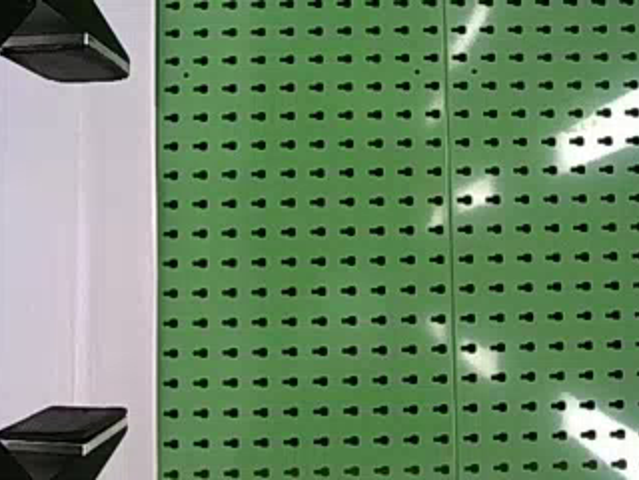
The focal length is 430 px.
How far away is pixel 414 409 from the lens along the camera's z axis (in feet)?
2.254

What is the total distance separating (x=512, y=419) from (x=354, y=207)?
0.424 metres

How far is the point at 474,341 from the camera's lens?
68.1 centimetres

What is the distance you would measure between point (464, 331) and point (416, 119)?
0.358m

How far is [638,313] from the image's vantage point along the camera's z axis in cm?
67.4

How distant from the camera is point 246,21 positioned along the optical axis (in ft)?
2.483

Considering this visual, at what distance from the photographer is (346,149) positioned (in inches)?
28.63

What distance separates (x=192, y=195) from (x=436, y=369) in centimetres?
49.5

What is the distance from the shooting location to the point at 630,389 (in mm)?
662

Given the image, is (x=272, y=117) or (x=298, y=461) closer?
(x=298, y=461)

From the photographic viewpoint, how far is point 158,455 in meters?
0.697

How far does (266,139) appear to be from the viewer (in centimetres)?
73.9

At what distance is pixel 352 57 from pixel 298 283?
15.40 inches

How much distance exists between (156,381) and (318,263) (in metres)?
0.324

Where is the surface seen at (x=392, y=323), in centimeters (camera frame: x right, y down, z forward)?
(11.8, 13.4, 69.2)

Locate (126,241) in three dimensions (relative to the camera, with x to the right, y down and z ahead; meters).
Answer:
(-0.282, 0.002, 0.645)

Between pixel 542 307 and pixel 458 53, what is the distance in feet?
1.454

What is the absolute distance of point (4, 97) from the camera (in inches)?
16.72

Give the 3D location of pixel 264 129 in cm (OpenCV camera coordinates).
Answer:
(-9.3, -18.9, 74.4)
